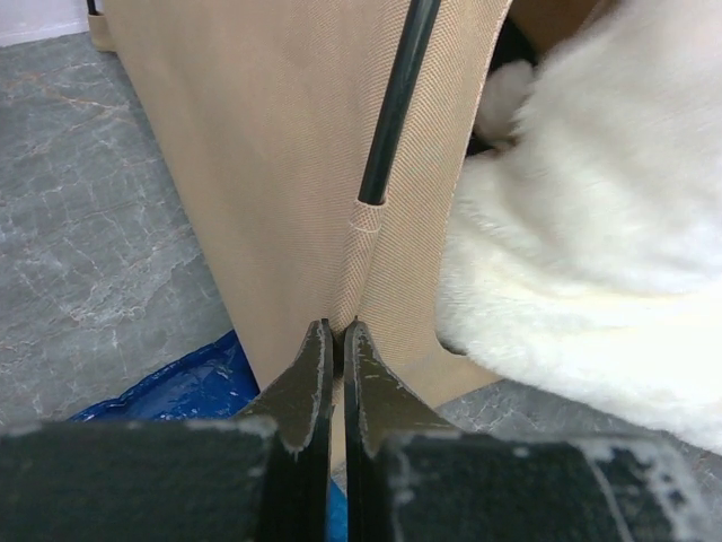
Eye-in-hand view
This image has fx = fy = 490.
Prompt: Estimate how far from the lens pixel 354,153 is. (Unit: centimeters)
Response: 13.0 centimeters

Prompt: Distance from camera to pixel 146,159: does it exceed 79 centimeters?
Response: nope

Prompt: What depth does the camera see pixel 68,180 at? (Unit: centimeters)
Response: 35.1 centimeters

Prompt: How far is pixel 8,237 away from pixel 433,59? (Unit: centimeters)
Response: 33.3 centimeters

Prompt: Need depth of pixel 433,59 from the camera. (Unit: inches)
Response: 4.6 inches

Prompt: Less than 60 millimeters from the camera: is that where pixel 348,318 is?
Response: nope

